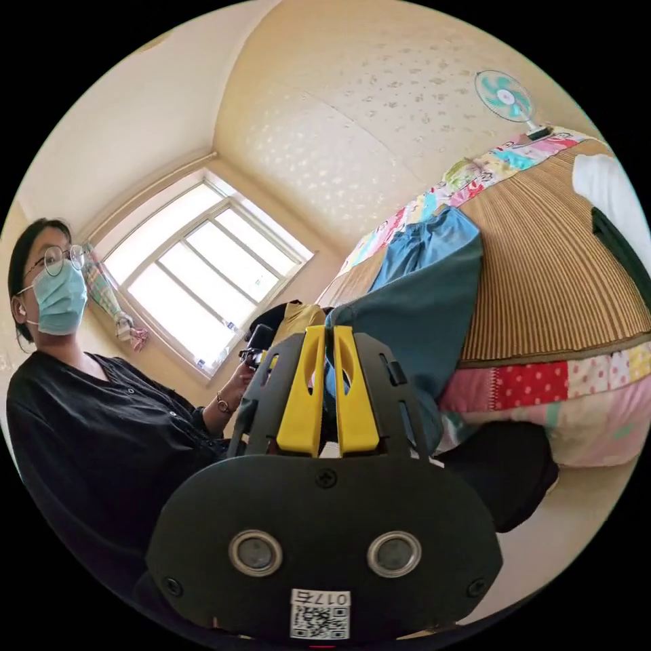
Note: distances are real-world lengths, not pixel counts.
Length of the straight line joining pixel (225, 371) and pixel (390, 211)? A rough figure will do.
2.19 metres

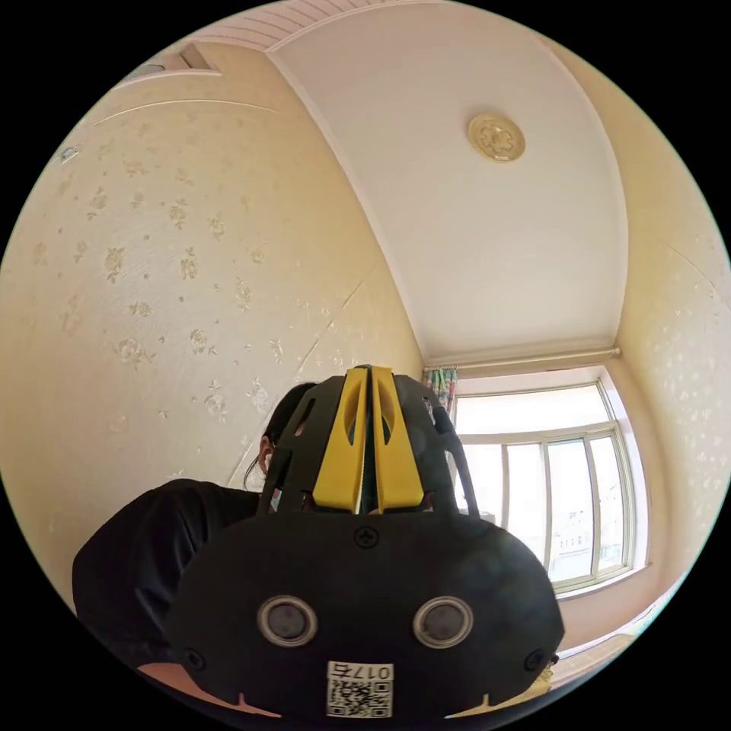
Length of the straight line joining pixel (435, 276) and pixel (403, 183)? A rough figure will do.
0.89 metres

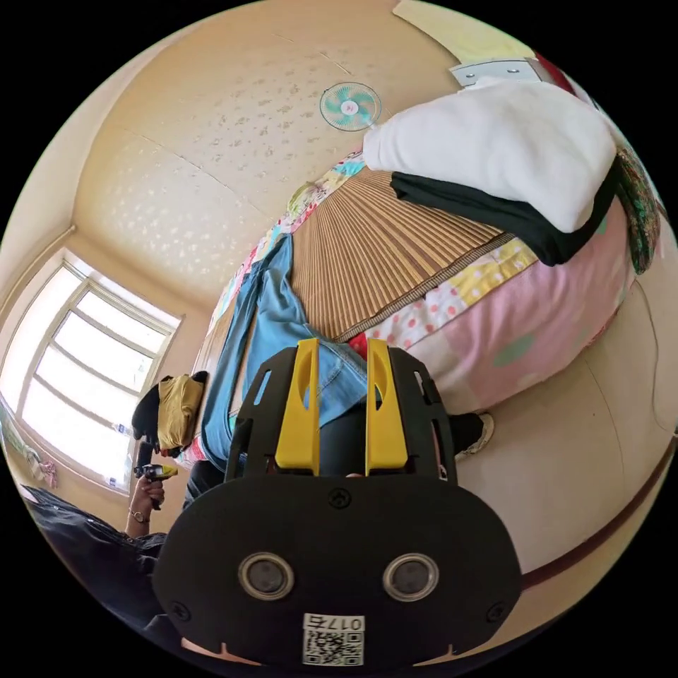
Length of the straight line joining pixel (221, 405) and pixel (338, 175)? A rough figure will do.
1.34 metres

